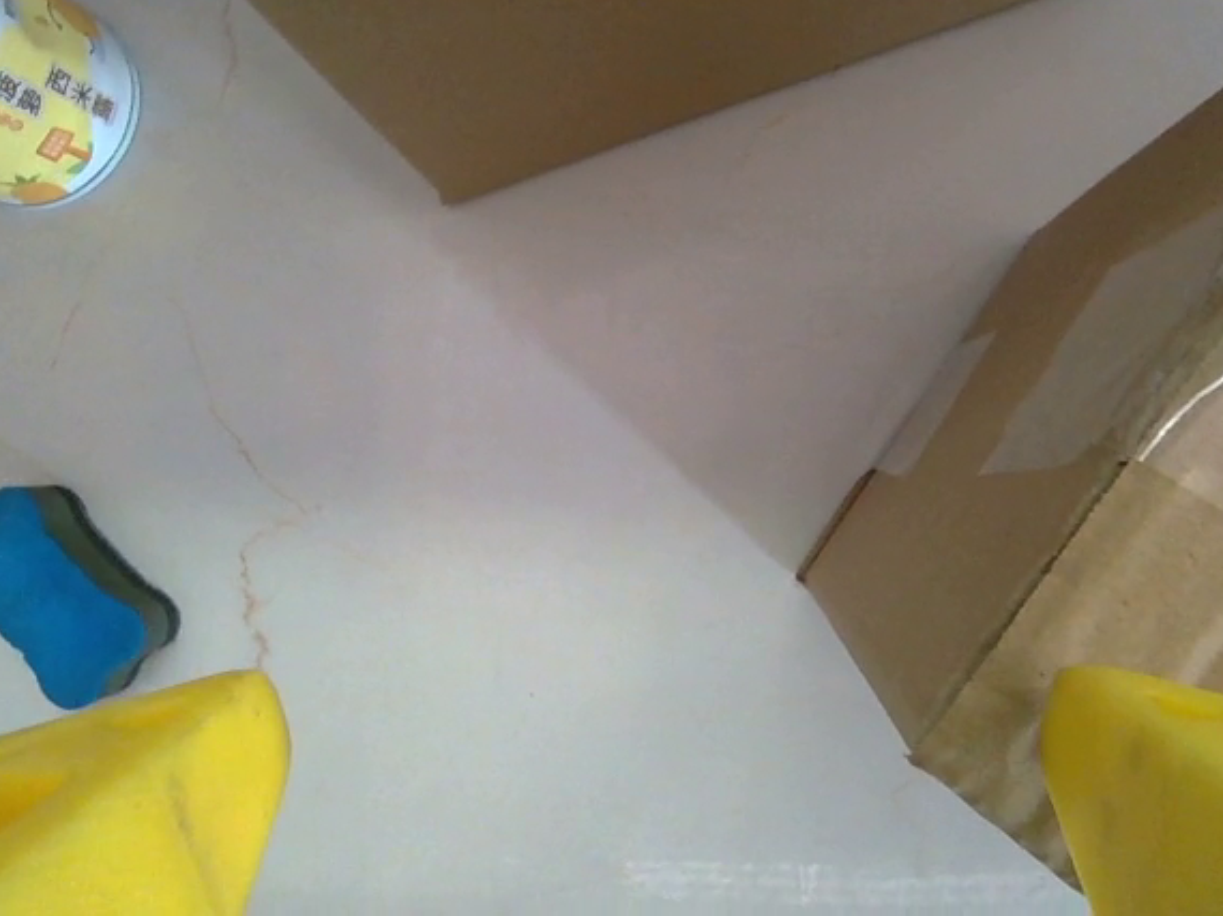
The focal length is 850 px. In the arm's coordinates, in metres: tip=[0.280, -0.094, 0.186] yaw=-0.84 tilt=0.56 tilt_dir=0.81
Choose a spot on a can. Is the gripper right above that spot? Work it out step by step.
Can: pixel (48, 78)
Going straight down, the gripper lands at: (689, 574)
Error right in the picture ≈ -0.190 m
Error up in the picture ≈ 0.153 m
Picture right, in the arm's axes = (cos(yaw), sin(yaw)) = (cos(-0.84), sin(-0.84)) = (0.667, -0.745)
Picture up, in the arm's axes = (-sin(yaw), cos(yaw)) = (0.745, 0.667)
Move = error right · picture right + error up · picture up = -0.190 · (0.667, -0.745) + 0.153 · (0.745, 0.667) = (-0.013, 0.244) m
Goal = tip + move = (0.280, -0.094) + (-0.013, 0.244) = (0.267, 0.150) m
Distance to move = √((-0.013)² + 0.244²) = 0.244 m
Lined up (within 0.02 m)? 0.244 ≥ 0.02, so no
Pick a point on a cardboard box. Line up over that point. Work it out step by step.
Cardboard box: pixel (513, 31)
Going straight down, the gripper lands at: (689, 574)
Error right in the picture ≈ -0.036 m
Error up in the picture ≈ 0.133 m
Picture right, in the arm's axes = (cos(yaw), sin(yaw)) = (cos(-0.84), sin(-0.84)) = (0.667, -0.745)
Picture up, in the arm's axes = (-sin(yaw), cos(yaw)) = (0.745, 0.667)
Move = error right · picture right + error up · picture up = -0.036 · (0.667, -0.745) + 0.133 · (0.745, 0.667) = (0.075, 0.116) m
Goal = tip + move = (0.280, -0.094) + (0.075, 0.116) = (0.355, 0.022) m
Distance to move = √(0.075² + 0.116²) = 0.138 m
Lined up to begin with (within 0.02 m)? 0.138 ≥ 0.02, so no
